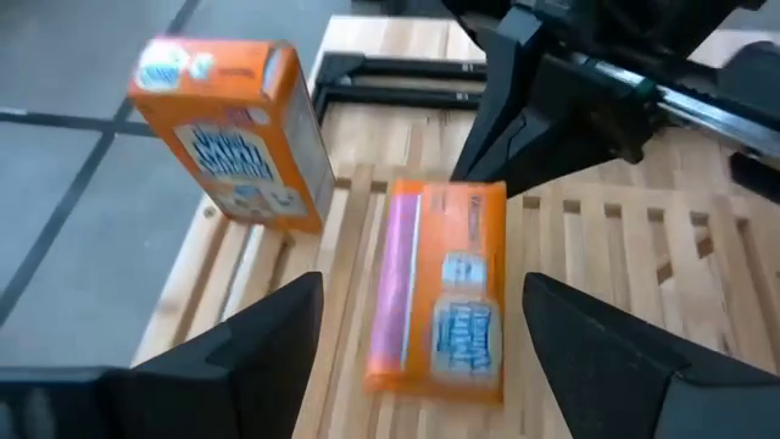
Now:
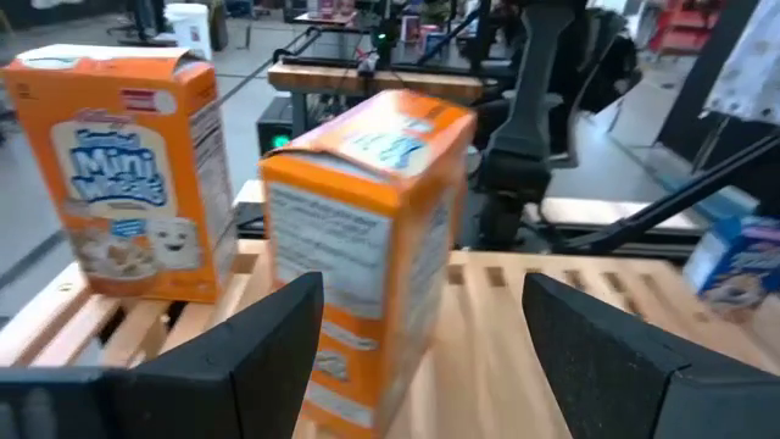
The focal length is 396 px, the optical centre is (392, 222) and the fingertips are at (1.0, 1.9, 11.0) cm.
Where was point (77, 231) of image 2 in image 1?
[210, 189]
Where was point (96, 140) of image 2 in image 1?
[210, 137]
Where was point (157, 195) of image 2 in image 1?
[265, 174]
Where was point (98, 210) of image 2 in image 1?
[222, 179]
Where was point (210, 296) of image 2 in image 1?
[316, 230]
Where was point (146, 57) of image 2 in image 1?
[236, 71]
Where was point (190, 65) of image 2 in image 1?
[272, 64]
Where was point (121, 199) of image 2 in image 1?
[238, 174]
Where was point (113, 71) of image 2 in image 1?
[212, 91]
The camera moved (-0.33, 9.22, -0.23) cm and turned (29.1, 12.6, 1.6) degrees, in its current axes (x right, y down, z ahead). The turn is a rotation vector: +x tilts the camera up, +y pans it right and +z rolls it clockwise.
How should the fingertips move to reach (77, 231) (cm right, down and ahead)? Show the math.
Match in image 1: (210, 189)
Lens distortion: small
With the camera's turn undone = (210, 189) rotated by (-29.1, -12.6, -1.6) degrees = (63, 422)
Parallax in y = 422 - 231 = 191 px
Pixels from centre = 422 - 222 = 200 px
Depth = (focal length * move down - pixels from centre * move ahead) / parallax = (396 * 9.22 - 200 * (-0.23)) / 191 = (3651.12 - (-46)) / 191 = 3697.12 / 191 = 19.4 cm
Right of the camera ≈ -15.7 cm
Down from the camera ≈ 0.4 cm
From the fingertips = (right, down, depth) - fingertips = (-15.7, 0.4, 19.4) - (1.0, 1.9, 11.0) = (-16.7, -1.5, 8.4) cm
Between the fingers? no
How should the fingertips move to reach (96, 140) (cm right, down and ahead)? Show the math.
Match in image 1: (210, 137)
Lens distortion: small
With the camera's turn undone = (210, 137) rotated by (-29.1, -12.6, -1.6) degrees = (82, 354)
Parallax in y = 354 - 140 = 214 px
Pixels from centre = 354 - 222 = 132 px
Depth = (focal length * move down - pixels from centre * move ahead) / parallax = (396 * 9.22 - 132 * (-0.23)) / 214 = (3651.12 - (-30.36)) / 214 = 3681.48 / 214 = 17.2 cm
Right of the camera = (x - centre x) * depth / focal length = (96 - 392) * 17.2 / 396 = -12.9 cm
Down from the camera = (y - centre y) * depth / focal length = (140 - 222) * 17.2 / 396 = -3.6 cm
From the fingertips = (right, down, depth) - fingertips = (-12.9, -3.6, 17.2) - (1.0, 1.9, 11.0) = (-13.9, -5.5, 6.2) cm
Between the fingers? no
